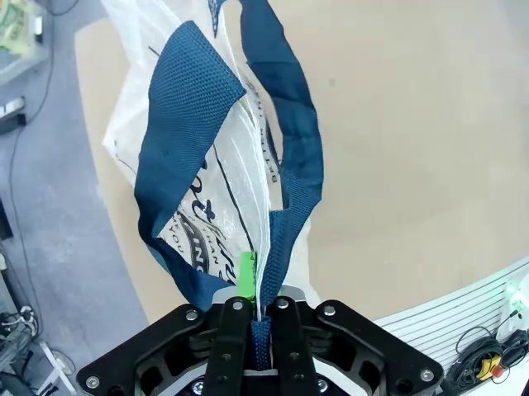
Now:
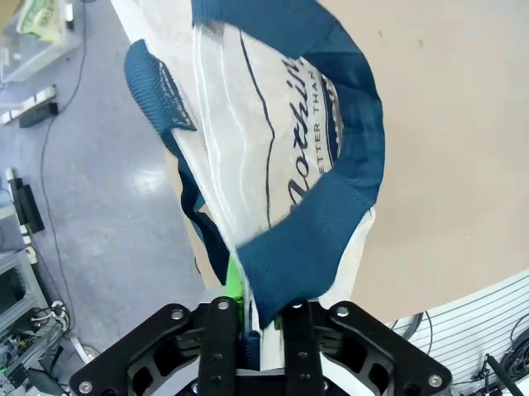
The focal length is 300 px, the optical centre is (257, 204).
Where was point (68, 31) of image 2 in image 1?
[36, 44]
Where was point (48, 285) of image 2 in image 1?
[17, 291]
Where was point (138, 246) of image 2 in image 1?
[100, 255]
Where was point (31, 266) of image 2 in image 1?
[1, 272]
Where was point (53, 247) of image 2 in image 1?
[21, 254]
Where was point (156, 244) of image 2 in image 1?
[117, 254]
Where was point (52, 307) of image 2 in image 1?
[21, 312]
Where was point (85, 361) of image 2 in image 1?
[54, 366]
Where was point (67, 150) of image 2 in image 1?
[34, 161]
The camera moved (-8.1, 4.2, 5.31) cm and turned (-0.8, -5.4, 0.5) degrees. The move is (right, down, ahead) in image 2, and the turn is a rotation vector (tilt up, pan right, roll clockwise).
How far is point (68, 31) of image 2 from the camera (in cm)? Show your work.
Match in image 1: (36, 44)
Lens distortion: too large to triangulate
Depth ≈ 109.1 cm
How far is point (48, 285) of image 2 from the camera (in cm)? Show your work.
Match in image 1: (17, 291)
Lens distortion: too large to triangulate
Depth ≈ 156.6 cm
